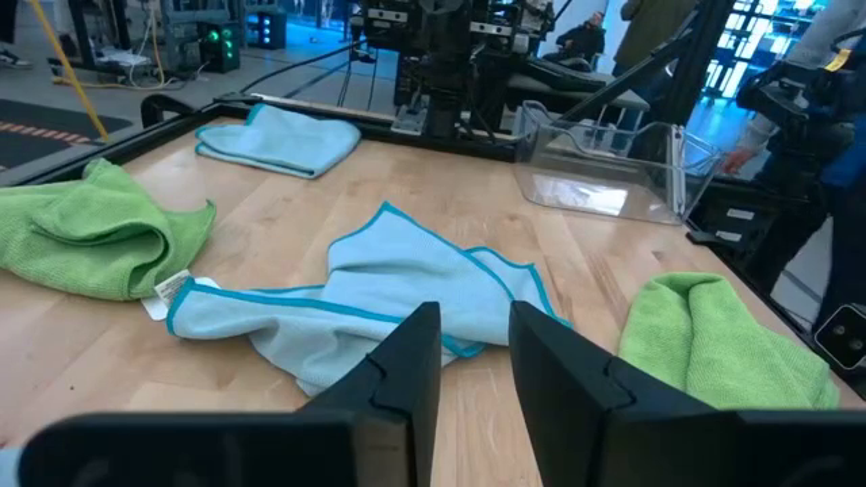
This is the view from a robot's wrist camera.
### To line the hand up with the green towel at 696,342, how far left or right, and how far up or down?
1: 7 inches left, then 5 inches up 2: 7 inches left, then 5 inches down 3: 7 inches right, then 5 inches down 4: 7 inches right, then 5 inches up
3: 7 inches right, then 5 inches down

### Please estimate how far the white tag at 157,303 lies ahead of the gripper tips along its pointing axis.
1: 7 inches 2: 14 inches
1: 7 inches

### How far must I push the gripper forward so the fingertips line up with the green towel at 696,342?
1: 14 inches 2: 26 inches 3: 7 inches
3: 7 inches

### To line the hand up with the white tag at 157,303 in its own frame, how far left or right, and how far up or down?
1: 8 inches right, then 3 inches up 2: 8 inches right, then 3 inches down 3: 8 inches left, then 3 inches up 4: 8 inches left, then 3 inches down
4: 8 inches left, then 3 inches down

